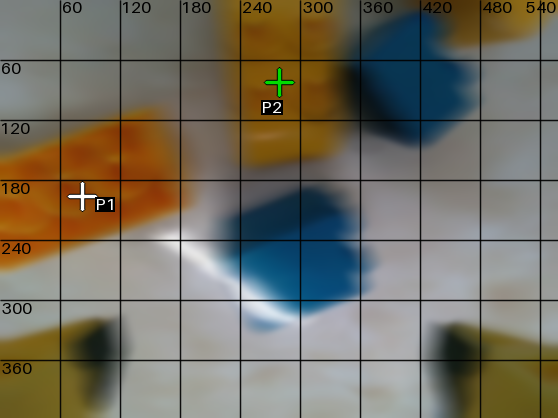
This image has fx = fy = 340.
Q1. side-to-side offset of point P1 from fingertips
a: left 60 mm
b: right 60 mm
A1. a: left 60 mm

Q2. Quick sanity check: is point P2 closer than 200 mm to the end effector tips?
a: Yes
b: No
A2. a: Yes

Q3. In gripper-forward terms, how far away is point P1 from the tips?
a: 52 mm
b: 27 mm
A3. b: 27 mm

